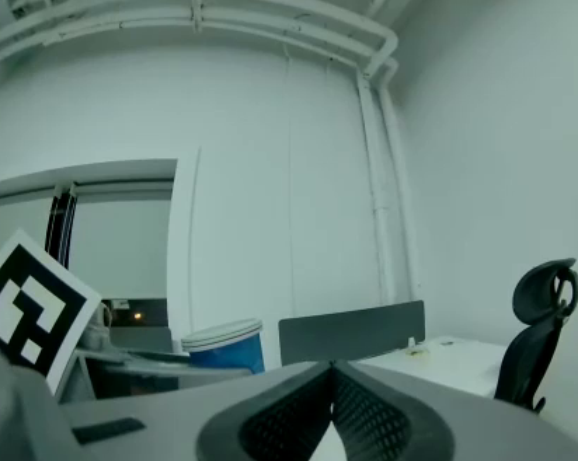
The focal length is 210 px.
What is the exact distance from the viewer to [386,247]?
42.93 inches

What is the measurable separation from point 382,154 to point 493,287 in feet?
3.585

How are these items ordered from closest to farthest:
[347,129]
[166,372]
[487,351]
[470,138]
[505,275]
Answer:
[166,372], [487,351], [505,275], [470,138], [347,129]

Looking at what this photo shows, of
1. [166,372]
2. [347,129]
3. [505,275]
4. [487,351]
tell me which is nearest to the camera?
[166,372]

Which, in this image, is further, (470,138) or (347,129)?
(347,129)

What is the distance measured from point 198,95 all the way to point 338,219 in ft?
3.680

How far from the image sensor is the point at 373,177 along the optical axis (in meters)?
1.254

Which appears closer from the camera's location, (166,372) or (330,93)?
(166,372)

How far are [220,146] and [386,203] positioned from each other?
983mm

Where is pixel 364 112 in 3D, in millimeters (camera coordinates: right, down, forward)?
(500, -861, 1389)

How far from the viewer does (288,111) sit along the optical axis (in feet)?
4.250

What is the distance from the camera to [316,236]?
111.4 cm

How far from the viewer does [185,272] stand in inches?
36.16

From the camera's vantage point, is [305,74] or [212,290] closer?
[212,290]

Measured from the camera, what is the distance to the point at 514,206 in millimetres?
672

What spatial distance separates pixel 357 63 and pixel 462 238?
1564 mm

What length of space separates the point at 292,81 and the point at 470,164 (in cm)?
127.1

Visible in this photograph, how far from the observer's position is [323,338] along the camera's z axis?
84.4 cm

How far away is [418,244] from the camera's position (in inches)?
46.01

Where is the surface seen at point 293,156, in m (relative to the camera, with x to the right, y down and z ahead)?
(0.020, -0.424, 1.212)

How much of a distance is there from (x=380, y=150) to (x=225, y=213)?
3.449 feet

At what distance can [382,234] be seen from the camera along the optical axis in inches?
44.16

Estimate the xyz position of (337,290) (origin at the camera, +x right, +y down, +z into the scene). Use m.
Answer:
(0.247, 0.314, 1.058)
